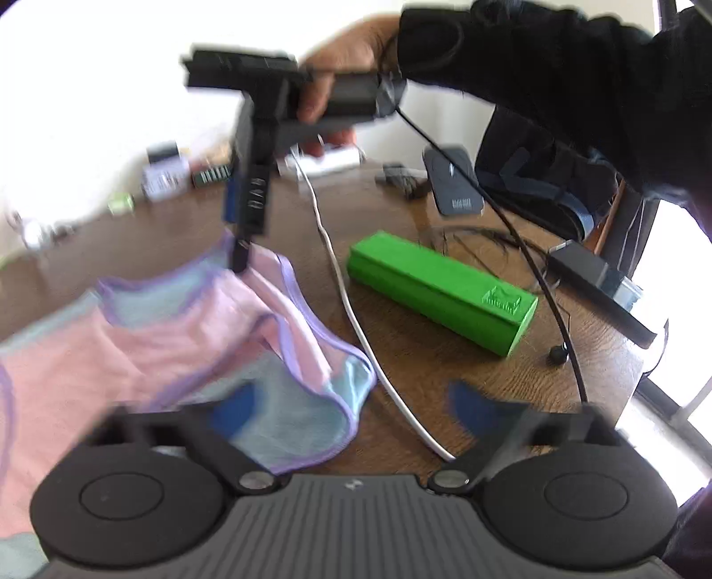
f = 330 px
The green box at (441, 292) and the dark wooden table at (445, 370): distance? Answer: The vector from the green box at (441, 292) to the dark wooden table at (445, 370) has a length of 2.2 in.
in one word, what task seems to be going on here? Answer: folding
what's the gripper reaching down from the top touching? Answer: the pink cloth with purple edging
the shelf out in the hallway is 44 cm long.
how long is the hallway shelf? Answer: the hallway shelf is 44 cm long.
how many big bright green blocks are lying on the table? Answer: just one
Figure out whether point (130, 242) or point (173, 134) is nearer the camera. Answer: Of the two, point (173, 134) and point (130, 242), the one nearest the camera is point (130, 242).
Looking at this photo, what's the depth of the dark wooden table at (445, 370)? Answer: The picture puts the dark wooden table at (445, 370) at a depth of 8.4 in.
